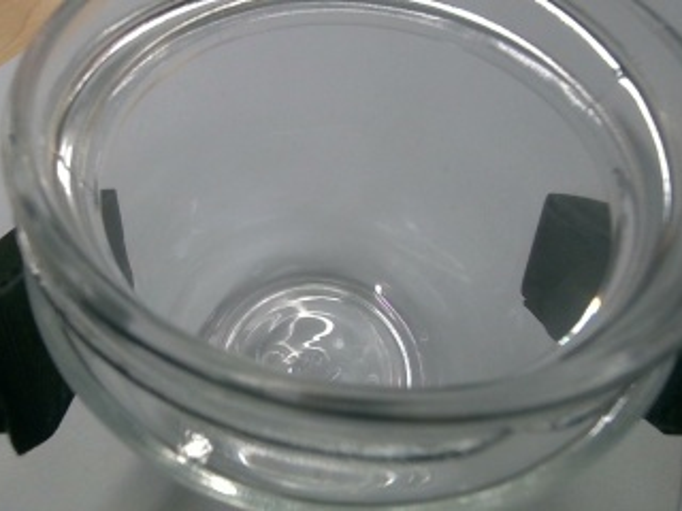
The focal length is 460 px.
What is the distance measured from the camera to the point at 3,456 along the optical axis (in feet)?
0.385

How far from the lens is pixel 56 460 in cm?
11.8

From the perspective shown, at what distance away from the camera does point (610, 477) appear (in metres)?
0.131

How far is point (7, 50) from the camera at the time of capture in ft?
0.734

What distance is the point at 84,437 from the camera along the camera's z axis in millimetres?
122

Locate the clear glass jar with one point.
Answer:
(359,265)

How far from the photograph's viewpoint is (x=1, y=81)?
0.191 m
